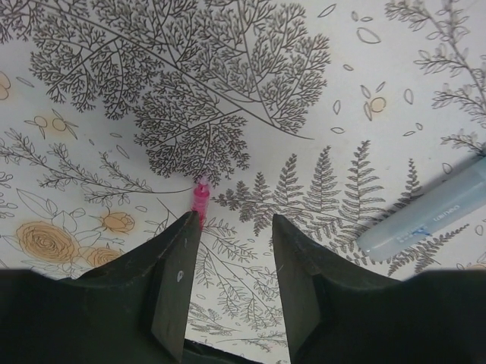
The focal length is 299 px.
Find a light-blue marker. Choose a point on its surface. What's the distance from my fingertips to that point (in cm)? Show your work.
Where the fingertips would meet: pixel (234, 220), depth ≈ 14.9 cm
Light-blue marker: pixel (425, 220), depth ≈ 16.4 cm
Ahead = object depth − fingertip depth = 16.4 − 14.9 = 1.5 cm
Right of the fingertips ≈ 10.6 cm
Down from the fingertips ≈ 0.2 cm
Distance = √(ahead² + right² + down²) = √(1.5² + 10.6² + 0.2²) = 10.7 cm
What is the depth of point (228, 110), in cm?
14.5
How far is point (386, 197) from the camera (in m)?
0.17
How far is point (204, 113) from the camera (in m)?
0.15
